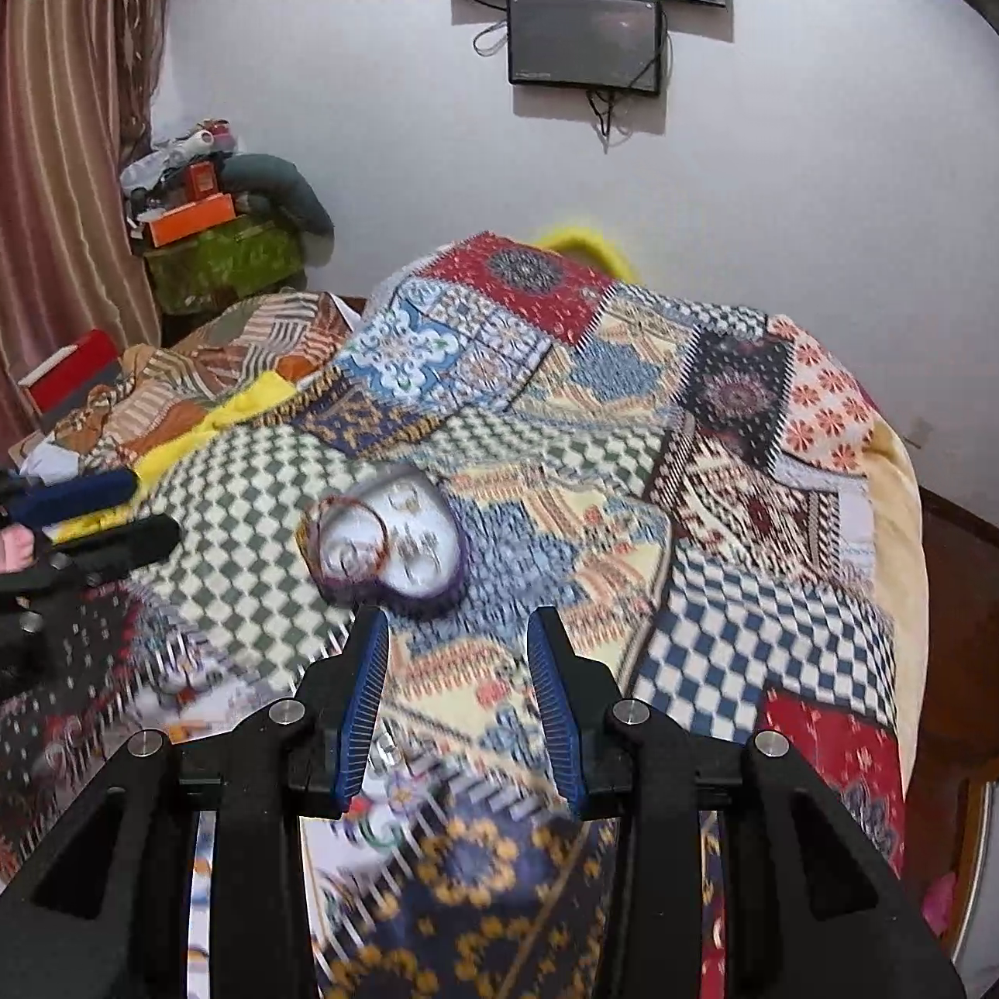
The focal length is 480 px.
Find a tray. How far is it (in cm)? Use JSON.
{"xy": [438, 602], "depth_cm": 28.8}
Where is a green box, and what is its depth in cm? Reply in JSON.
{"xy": [219, 263], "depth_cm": 129.4}
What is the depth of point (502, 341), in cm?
56.3
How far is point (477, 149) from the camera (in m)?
1.129
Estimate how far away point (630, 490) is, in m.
0.360
